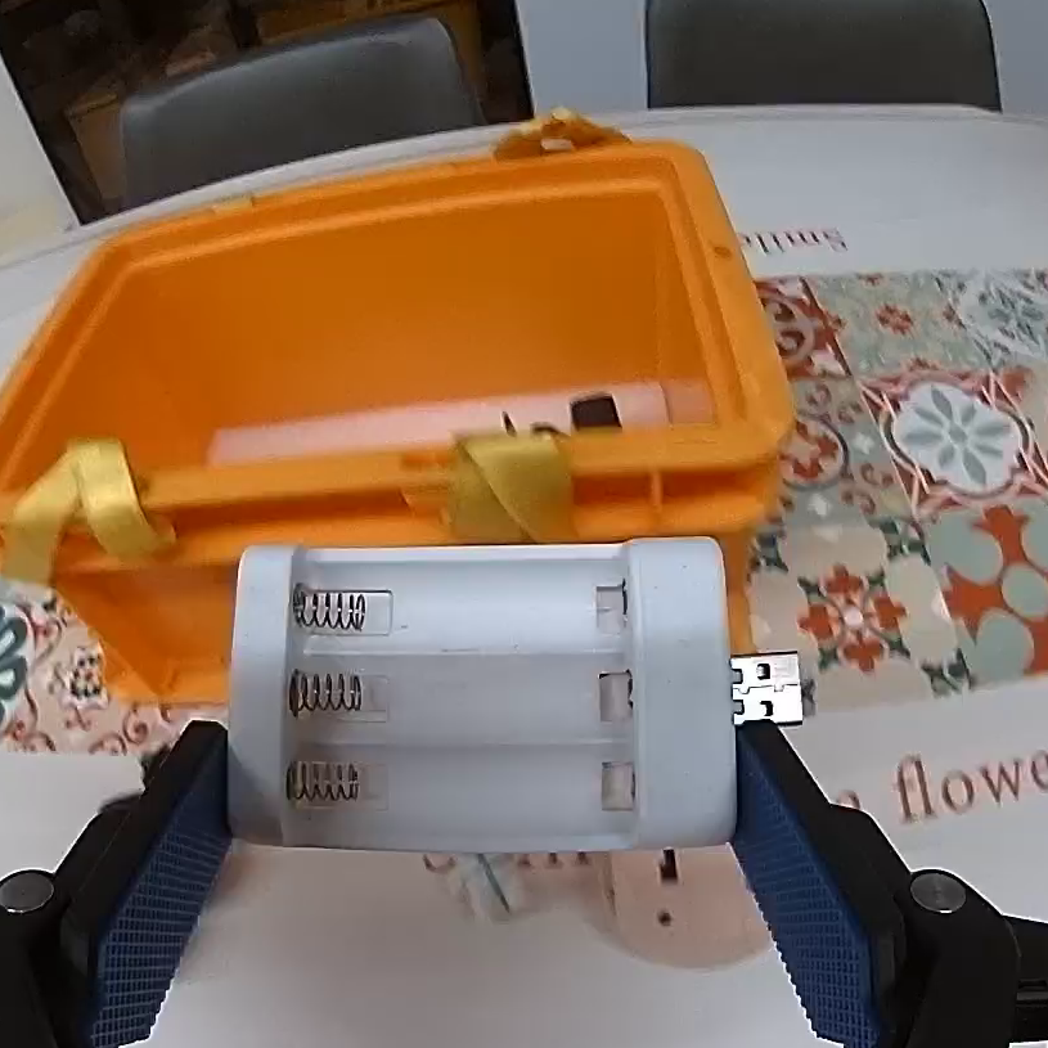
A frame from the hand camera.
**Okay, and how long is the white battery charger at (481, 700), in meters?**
0.074 m

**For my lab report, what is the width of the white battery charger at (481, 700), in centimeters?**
4.7 cm

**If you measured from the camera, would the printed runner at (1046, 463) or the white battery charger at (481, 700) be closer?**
the white battery charger

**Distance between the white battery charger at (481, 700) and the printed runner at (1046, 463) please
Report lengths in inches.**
15.0 in

